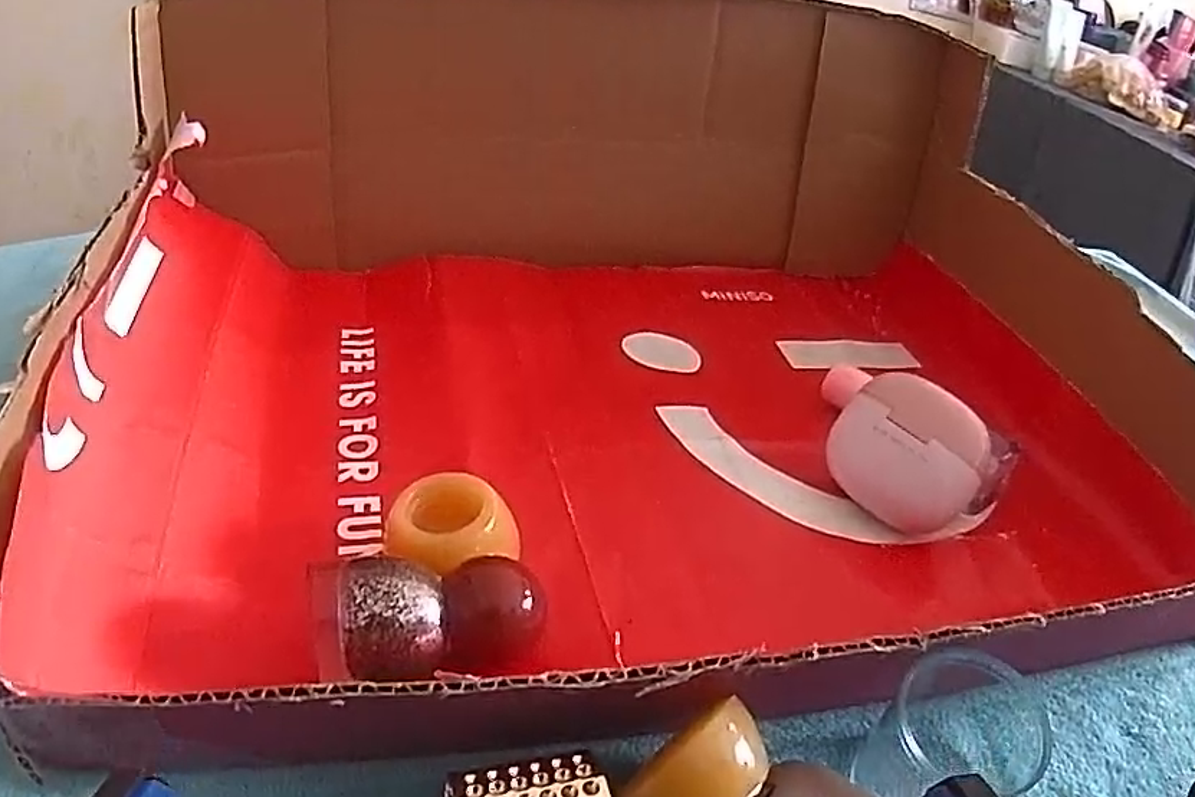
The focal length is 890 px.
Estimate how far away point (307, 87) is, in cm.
32.2
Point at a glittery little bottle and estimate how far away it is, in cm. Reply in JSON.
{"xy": [393, 620], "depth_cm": 19.4}
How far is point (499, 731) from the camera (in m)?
0.181
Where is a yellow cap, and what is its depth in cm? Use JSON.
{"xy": [696, 780], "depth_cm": 16.6}
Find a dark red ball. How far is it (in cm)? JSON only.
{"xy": [496, 610], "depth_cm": 20.3}
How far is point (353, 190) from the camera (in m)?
0.355
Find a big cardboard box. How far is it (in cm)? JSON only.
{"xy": [551, 99], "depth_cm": 34.4}
